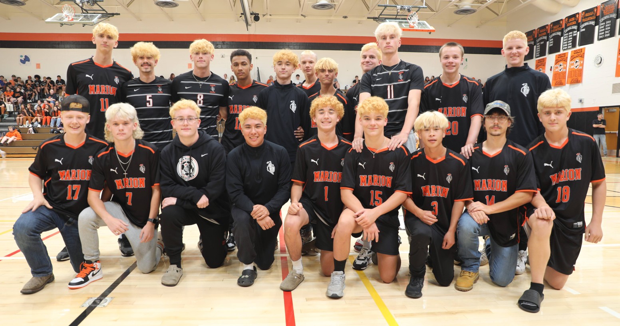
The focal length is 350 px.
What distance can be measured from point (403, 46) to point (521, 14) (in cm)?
698

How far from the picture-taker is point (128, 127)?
10.8 feet

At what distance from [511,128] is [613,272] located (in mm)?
1730

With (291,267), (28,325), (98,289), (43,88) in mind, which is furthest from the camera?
(43,88)

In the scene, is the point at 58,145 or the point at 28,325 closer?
the point at 28,325

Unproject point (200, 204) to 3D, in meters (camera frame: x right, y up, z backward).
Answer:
(-1.03, -0.39, -3.26)

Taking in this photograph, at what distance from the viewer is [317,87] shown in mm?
4617

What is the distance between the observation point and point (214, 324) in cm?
251

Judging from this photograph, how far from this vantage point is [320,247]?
3336 millimetres

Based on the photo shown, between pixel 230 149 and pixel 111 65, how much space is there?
1718 mm

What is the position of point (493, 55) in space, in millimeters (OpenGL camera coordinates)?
(11795, 6877, -22125)

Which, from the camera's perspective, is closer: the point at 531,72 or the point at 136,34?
the point at 531,72

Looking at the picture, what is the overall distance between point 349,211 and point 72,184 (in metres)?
2.65

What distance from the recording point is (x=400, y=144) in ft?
10.6

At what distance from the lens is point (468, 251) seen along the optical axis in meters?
3.09

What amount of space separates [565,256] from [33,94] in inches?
993

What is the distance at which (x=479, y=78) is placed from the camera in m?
21.9

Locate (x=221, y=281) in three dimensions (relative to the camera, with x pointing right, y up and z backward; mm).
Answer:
(-841, -1122, -3279)

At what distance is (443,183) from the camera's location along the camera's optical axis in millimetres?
3131

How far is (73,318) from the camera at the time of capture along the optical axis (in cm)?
257

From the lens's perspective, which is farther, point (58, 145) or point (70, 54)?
point (70, 54)

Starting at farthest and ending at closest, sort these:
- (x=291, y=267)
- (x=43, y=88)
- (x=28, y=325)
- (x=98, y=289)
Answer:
1. (x=43, y=88)
2. (x=291, y=267)
3. (x=98, y=289)
4. (x=28, y=325)

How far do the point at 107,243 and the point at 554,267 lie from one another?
496 cm
